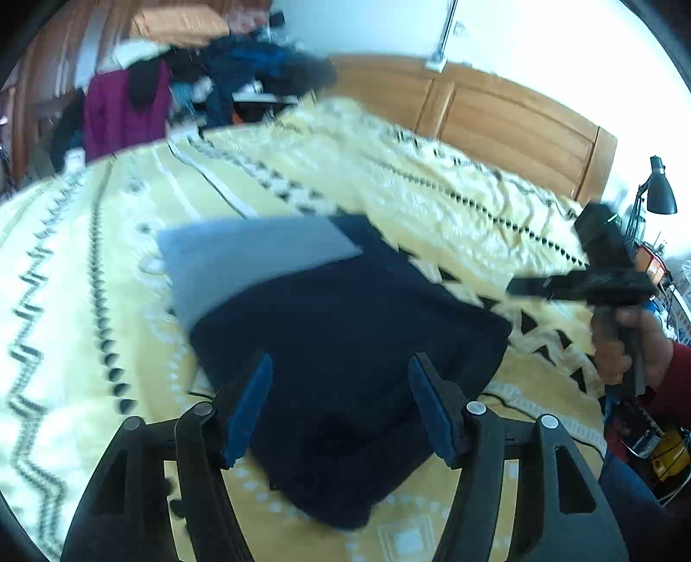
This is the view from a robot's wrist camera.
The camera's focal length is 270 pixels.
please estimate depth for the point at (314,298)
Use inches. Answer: roughly 8.8 in
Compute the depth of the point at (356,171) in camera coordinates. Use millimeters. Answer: roughly 656 mm
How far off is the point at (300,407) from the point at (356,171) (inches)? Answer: roughly 25.0 in
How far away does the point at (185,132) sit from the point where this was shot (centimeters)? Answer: roughly 96.1 cm
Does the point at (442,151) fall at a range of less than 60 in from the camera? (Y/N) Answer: Y
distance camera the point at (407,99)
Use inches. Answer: roughly 35.6 in
